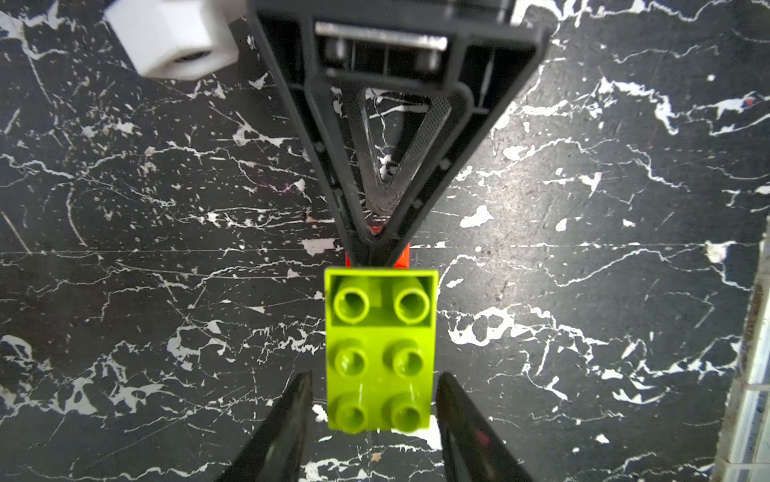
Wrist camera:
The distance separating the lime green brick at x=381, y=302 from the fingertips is 1.4 inches.
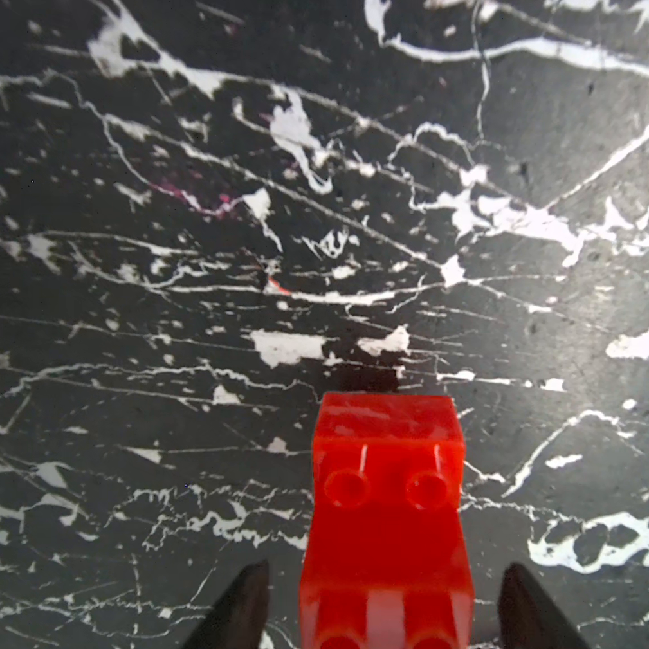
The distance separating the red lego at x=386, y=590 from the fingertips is 0.8 inches.
